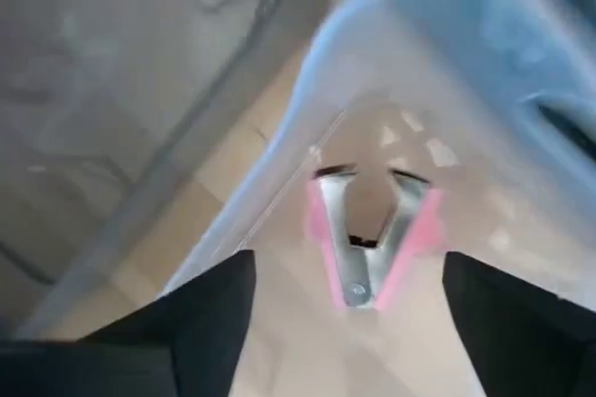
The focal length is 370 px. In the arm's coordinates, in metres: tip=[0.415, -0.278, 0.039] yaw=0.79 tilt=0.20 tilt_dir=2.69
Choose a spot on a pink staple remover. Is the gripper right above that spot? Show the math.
Pink staple remover: at (371, 238)
Going straight down, the gripper lands at: (350, 232)
Gap right in the image ≈ 0.009 m
Gap up in the image ≈ -0.002 m
Image right, in the arm's axes = (cos(yaw), sin(yaw)) = (cos(0.79), sin(0.79)) = (0.704, 0.710)
Image up, in the arm's axes = (-sin(yaw), cos(yaw)) = (-0.710, 0.704)
Move = gap right · image right + gap up · image up = 0.009 · (0.704, 0.710) + (-0.002) · (-0.710, 0.704) = (0.008, 0.005) m
New position = tip + move = (0.415, -0.278) + (0.008, 0.005) = (0.423, -0.273) m
Length of the move = √(0.008² + 0.005²) = 0.009 m
Lined up (within 0.02 m)? 0.009 < 0.02, so yes
